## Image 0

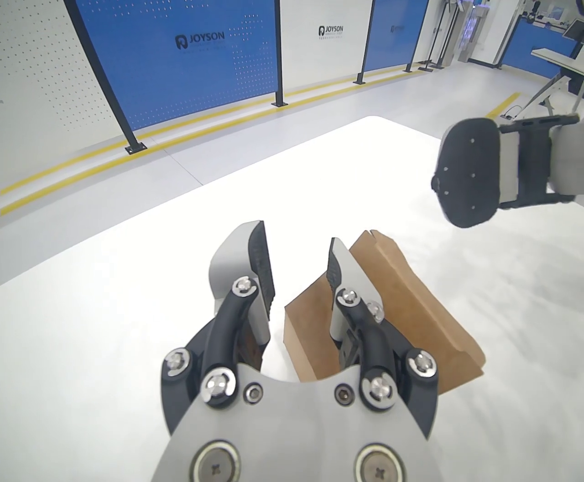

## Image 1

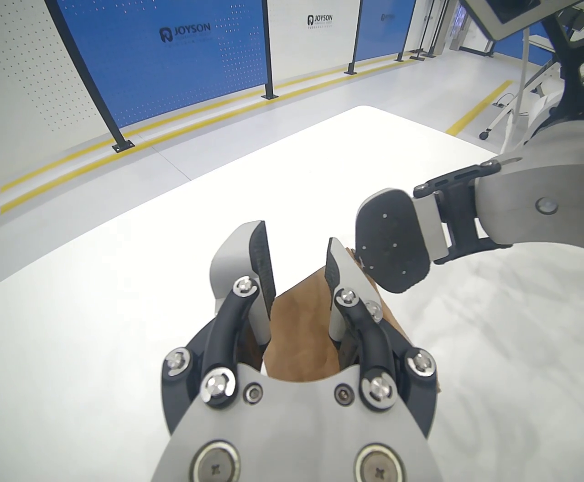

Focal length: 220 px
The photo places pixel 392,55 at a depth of 3.31 metres.
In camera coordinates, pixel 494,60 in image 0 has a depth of 4.16 metres.
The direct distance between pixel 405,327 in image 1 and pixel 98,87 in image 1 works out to 2.19 metres.
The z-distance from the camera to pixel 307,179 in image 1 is 0.39 metres.
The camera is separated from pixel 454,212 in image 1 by 0.12 metres.
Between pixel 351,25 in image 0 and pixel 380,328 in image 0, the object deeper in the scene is pixel 351,25 in image 0.
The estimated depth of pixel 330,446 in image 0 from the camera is 0.05 metres.
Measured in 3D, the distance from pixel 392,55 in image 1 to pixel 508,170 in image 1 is 4.58 metres.
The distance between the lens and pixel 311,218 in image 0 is 0.35 metres.
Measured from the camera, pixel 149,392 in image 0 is 0.19 metres away.
